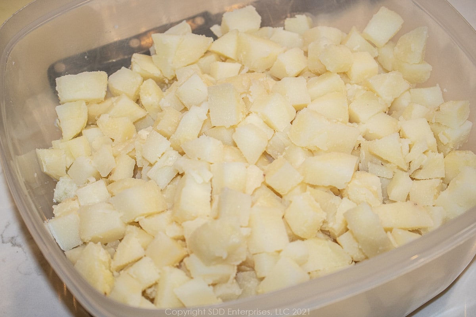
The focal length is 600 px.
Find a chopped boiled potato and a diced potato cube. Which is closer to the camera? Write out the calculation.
Chopped boiled potato: pixel (82, 87), depth ≈ 30.1 cm
Diced potato cube: pixel (322, 132), depth ≈ 26.8 cm
Compare the depths: 26.8 < 30.1
Closer to the camera: diced potato cube
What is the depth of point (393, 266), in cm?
22.4
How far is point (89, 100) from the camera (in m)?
0.30
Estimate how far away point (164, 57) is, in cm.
31.3
